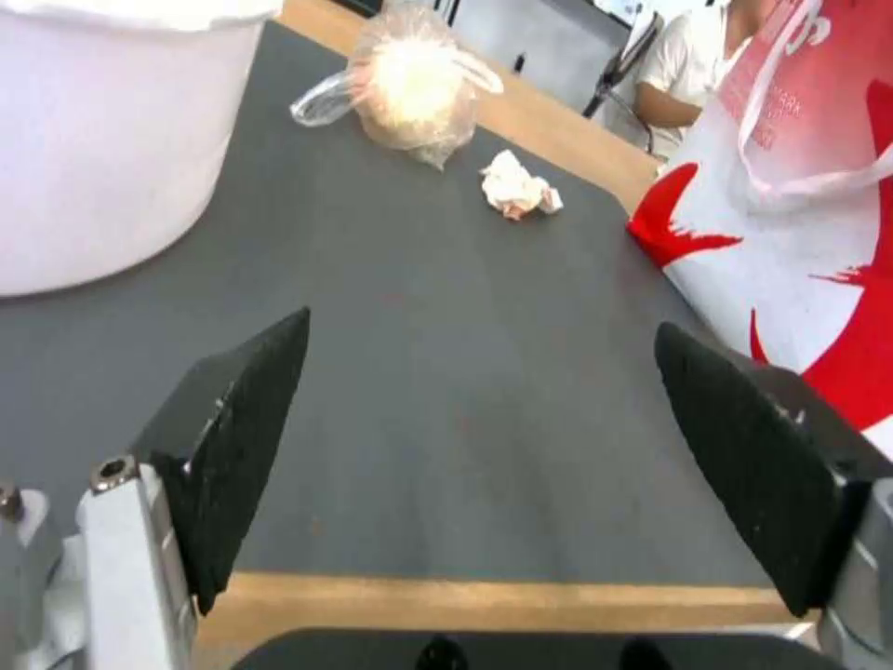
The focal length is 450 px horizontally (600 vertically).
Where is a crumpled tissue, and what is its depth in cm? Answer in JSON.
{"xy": [517, 185], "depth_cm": 40.3}
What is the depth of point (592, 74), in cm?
322.5
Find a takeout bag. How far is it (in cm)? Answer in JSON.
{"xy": [799, 233], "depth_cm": 34.9}
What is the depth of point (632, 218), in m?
0.577
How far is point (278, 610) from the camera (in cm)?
14.6
